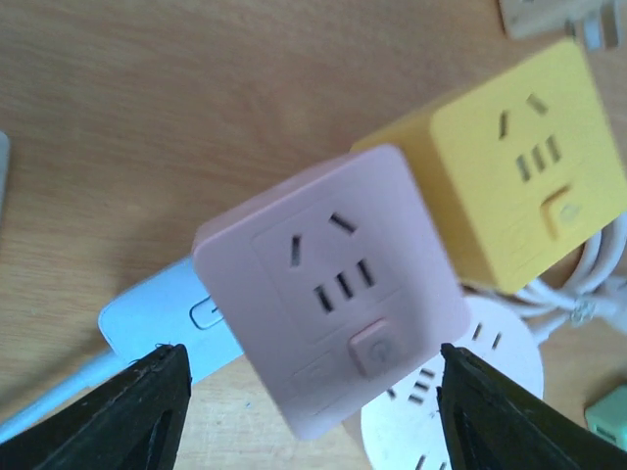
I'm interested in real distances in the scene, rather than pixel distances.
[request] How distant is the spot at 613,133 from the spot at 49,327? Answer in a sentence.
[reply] The Euclidean distance from the spot at 49,327 to the spot at 613,133 measures 31.7 centimetres.
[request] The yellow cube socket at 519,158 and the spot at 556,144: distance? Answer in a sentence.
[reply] In the real scene, the yellow cube socket at 519,158 and the spot at 556,144 are separated by 1.4 centimetres, point to point.
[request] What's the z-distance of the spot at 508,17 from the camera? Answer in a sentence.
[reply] The z-distance from the camera to the spot at 508,17 is 19.8 centimetres.
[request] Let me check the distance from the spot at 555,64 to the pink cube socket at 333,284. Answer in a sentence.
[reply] The segment joining the spot at 555,64 and the pink cube socket at 333,284 has a length of 9.3 centimetres.
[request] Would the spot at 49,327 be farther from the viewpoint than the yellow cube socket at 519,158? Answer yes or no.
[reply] yes
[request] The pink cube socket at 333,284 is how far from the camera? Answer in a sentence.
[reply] The camera's distance to the pink cube socket at 333,284 comes out to 9.5 centimetres.
